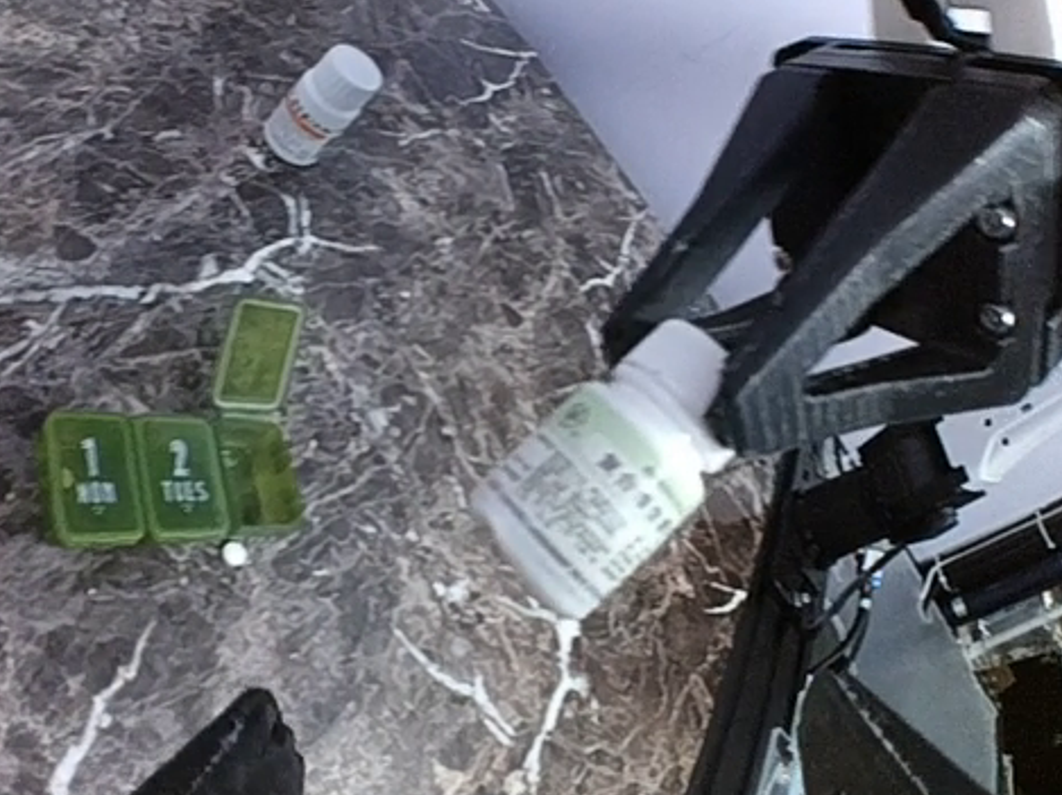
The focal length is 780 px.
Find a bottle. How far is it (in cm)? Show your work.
Pixel: (603, 483)
Endpoints: (518, 568), (723, 363)
Size in pixels = √((723 − 518)² + (568 − 363)²) = 290 px
Physical size ≈ 4.8 cm
Depth = focal length × physical size ÷ size in pixels = 780 × 4.8 ÷ 290 = 12.9 cm
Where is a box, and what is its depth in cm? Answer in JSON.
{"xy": [84, 449], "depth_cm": 19.8}
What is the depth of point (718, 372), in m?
0.126
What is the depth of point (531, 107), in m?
0.609
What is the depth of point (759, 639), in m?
0.464
